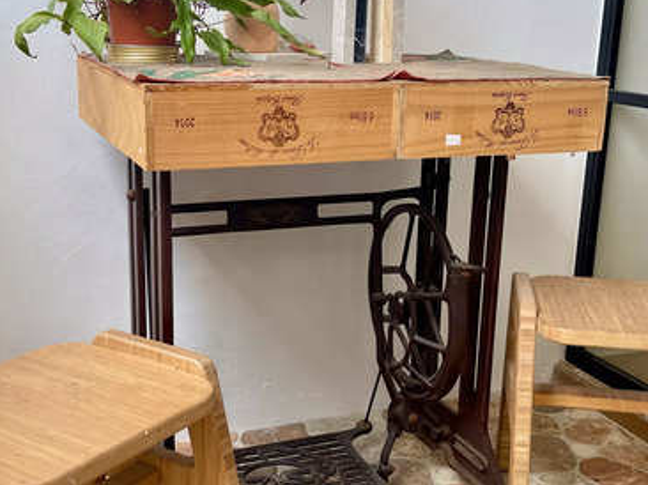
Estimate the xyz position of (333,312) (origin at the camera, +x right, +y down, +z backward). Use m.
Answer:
(0.03, 0.19, -2.52)

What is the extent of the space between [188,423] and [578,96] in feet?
3.15

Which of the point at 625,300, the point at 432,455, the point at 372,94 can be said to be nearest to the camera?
the point at 372,94

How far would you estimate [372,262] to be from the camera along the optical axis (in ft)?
7.13

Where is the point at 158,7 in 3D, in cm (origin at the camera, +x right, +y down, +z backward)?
(-31, -44, -175)

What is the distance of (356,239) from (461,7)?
0.66 metres

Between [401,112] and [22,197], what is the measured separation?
3.19ft

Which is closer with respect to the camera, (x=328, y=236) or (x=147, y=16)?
(x=147, y=16)

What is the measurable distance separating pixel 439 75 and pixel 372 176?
2.39 feet

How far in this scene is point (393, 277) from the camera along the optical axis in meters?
2.53

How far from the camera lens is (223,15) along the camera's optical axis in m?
2.17

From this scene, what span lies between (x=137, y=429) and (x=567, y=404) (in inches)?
39.3

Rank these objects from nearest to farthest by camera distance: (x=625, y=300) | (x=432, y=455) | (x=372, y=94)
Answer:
(x=372, y=94) < (x=625, y=300) < (x=432, y=455)

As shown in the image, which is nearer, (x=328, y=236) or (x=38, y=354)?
(x=38, y=354)

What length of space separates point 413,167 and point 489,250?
53 centimetres

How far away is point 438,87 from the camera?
1663 millimetres

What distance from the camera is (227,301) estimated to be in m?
2.39

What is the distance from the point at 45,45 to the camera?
2073 mm

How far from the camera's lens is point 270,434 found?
2464mm

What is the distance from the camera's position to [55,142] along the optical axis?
2.14m

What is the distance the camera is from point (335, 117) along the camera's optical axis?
5.24ft

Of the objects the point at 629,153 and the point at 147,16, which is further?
the point at 629,153

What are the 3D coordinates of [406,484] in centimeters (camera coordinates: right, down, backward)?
(20, 58, -224)
